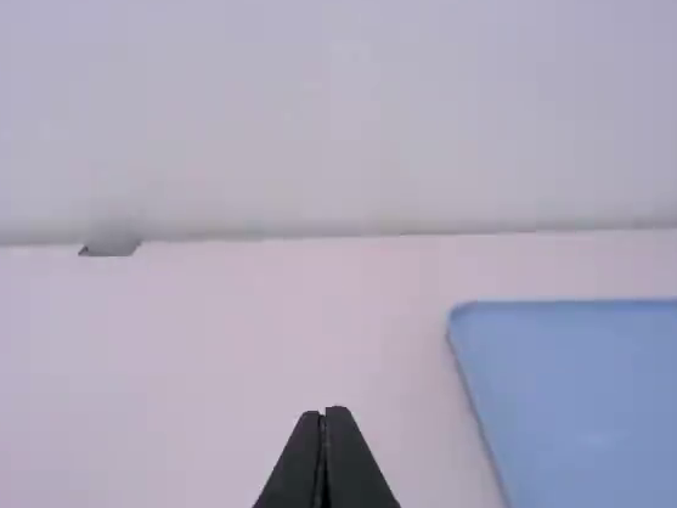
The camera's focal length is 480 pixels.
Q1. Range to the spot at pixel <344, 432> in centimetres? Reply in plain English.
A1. The picture puts the spot at pixel <344, 432> at a depth of 8 centimeters.

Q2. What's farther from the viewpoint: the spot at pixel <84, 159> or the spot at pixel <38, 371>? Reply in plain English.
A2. In this photo, of the spot at pixel <84, 159> and the spot at pixel <38, 371>, the more distant one is the spot at pixel <84, 159>.

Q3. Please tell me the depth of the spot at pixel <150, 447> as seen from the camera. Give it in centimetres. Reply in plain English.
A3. The distance between the camera and the spot at pixel <150, 447> comes out to 32 centimeters.

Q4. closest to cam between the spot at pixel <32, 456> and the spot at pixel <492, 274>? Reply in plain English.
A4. Between the spot at pixel <492, 274> and the spot at pixel <32, 456>, the nearer to the camera turns out to be the spot at pixel <32, 456>.

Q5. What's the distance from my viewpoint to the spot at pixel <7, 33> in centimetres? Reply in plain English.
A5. The spot at pixel <7, 33> sits 47 centimeters from the camera.

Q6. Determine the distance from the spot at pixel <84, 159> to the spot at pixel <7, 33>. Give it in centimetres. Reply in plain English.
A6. Straight-line distance, the spot at pixel <84, 159> to the spot at pixel <7, 33>: 14 centimeters.

